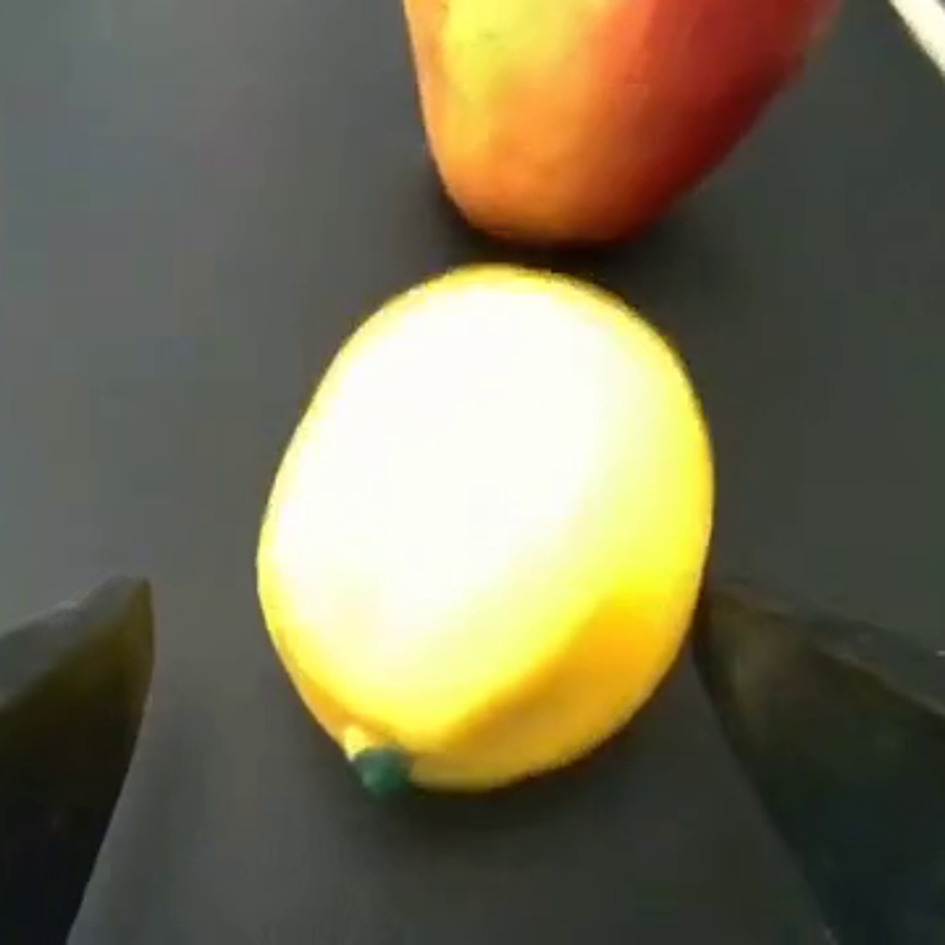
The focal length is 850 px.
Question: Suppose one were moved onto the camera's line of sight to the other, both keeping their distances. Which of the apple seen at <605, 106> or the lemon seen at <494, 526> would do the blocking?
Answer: the lemon

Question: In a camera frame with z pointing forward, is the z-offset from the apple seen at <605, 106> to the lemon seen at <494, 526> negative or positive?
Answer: negative

